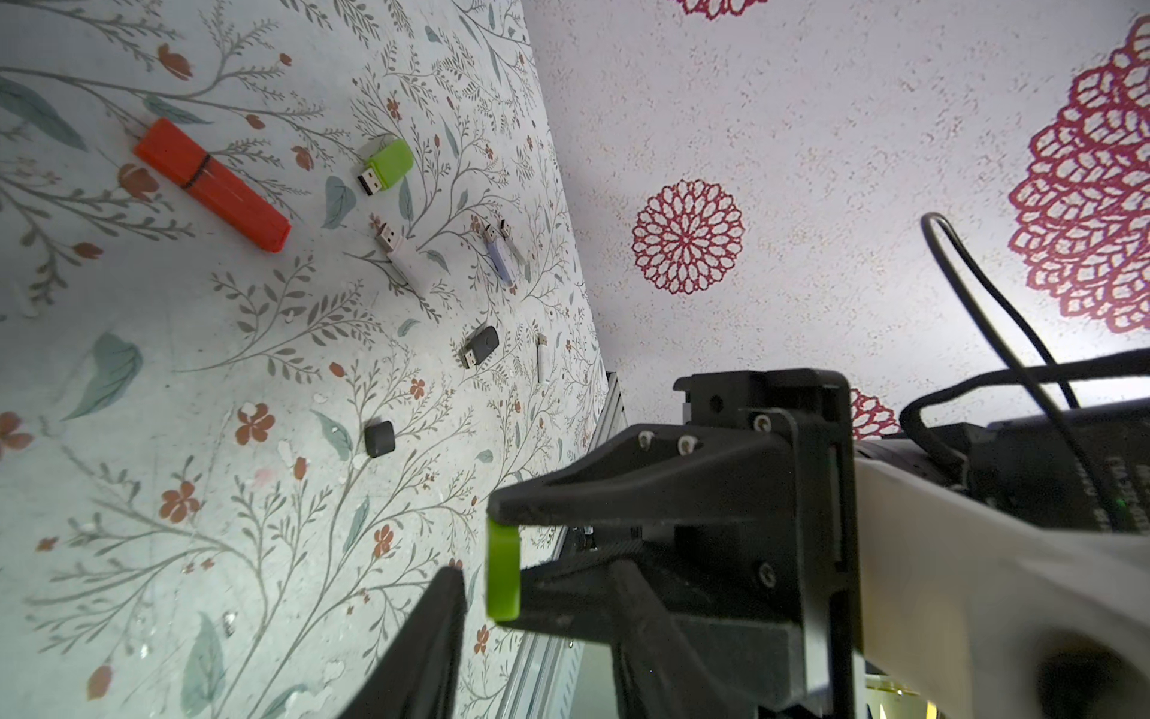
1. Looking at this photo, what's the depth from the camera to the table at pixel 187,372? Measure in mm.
About 154 millimeters.
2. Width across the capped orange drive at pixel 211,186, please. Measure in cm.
It's about 1.8 centimeters across.
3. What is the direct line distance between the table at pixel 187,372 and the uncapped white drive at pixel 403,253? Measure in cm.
Straight line: 14.0 centimeters.
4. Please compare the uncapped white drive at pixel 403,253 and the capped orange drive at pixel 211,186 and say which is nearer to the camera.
It looks like the capped orange drive is nearer.
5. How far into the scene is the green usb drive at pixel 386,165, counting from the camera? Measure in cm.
Depth: 26.4 centimeters.
